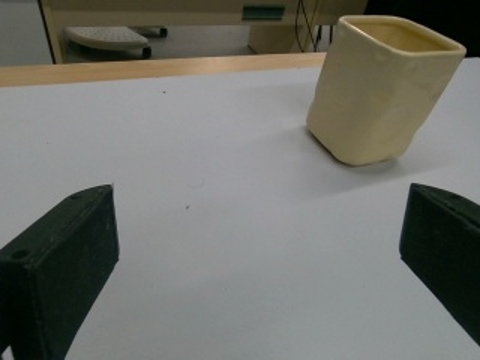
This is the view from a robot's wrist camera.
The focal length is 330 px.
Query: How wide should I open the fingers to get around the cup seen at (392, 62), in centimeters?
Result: Approx. 9.6 cm
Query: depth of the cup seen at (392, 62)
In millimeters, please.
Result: Approx. 227 mm
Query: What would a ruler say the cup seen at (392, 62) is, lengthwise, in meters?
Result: Approx. 0.137 m
